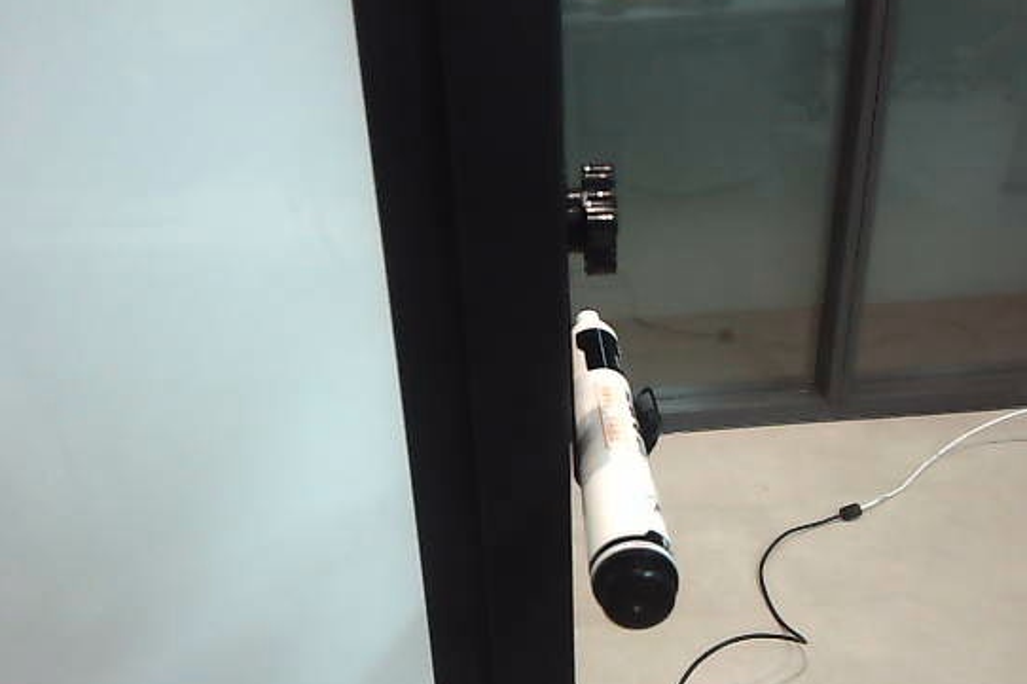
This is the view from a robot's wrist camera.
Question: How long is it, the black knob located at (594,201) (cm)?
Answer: Maybe 2.1 centimetres.

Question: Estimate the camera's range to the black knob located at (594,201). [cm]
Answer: About 16.8 centimetres.

